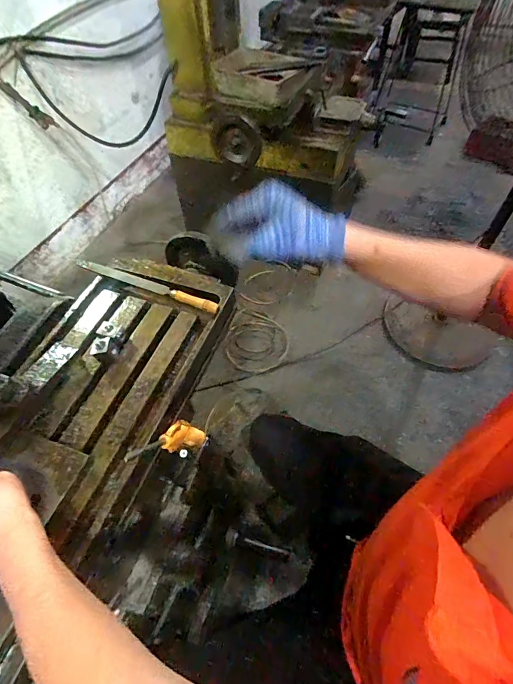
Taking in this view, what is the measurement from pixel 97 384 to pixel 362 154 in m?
1.554

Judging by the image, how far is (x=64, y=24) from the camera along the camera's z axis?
1.807m

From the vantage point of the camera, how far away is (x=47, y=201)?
1.761 meters

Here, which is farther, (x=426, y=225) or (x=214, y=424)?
(x=426, y=225)

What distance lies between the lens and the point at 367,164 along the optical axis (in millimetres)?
1709

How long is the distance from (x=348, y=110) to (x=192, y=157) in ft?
2.201

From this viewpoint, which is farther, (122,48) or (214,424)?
(122,48)

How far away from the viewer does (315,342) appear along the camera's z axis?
1616mm

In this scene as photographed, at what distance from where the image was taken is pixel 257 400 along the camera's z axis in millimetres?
1471

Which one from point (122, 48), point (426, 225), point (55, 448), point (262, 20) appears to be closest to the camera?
point (55, 448)

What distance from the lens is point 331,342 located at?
1607 millimetres

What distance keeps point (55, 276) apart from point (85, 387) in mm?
1650

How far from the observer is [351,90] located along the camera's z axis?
154.0cm

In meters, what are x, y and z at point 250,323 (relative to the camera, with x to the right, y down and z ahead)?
(-0.026, -0.079, 1.622)

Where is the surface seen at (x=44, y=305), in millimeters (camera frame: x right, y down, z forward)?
(-343, -58, 610)

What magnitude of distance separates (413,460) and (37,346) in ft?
4.063

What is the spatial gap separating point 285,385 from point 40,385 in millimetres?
1114

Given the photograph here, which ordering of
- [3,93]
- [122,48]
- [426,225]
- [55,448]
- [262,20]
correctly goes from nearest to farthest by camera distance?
[55,448] → [262,20] → [3,93] → [122,48] → [426,225]

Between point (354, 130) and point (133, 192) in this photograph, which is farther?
point (133, 192)

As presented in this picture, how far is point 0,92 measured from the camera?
1380 millimetres

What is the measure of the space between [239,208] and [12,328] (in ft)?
1.352

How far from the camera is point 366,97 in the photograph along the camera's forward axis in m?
1.670

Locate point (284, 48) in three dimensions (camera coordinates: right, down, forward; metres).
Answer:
(0.094, -0.994, 1.279)
